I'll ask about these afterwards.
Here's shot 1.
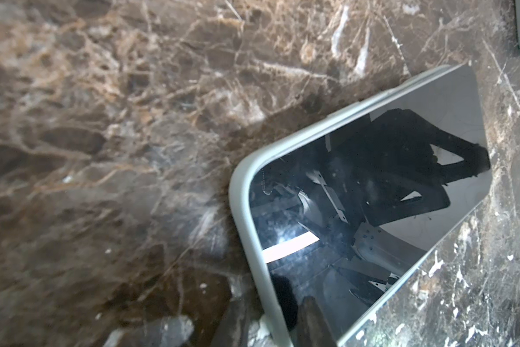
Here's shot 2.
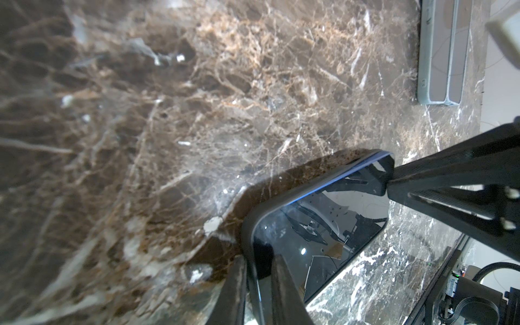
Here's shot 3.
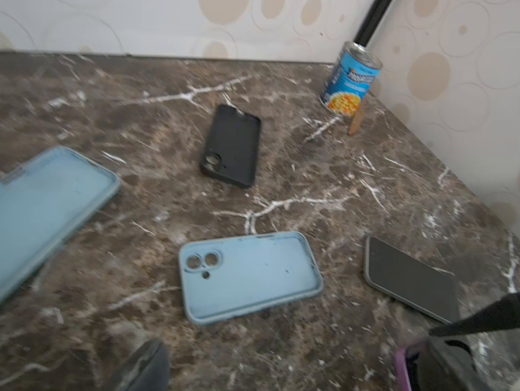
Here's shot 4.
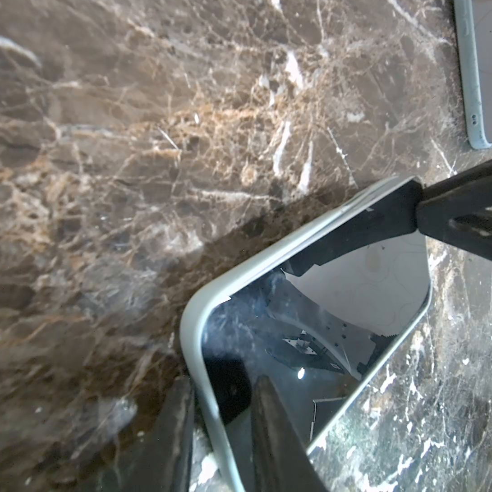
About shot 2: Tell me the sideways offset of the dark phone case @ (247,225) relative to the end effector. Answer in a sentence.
With respect to the gripper tips, the lateral displacement of the dark phone case @ (247,225) is 0.004 m left.

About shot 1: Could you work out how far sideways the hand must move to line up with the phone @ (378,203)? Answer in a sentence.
Laterally, the phone @ (378,203) lies away from the gripper tips by 0.044 m right.

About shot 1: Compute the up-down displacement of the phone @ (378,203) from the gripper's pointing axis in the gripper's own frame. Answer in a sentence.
To bring the jaws onto the phone @ (378,203) vertically in the wrist view, the gripper should travel 0.017 m up.

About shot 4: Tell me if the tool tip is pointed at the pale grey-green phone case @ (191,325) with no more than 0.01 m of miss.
no

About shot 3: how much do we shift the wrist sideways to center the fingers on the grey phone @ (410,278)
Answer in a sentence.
Relative to the jaws, the side-to-side position of the grey phone @ (410,278) is 0.164 m right.

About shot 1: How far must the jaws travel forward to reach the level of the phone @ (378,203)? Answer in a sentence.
Moving straight along its axis, the tool tip reaches the level of the phone @ (378,203) after 0.034 m.

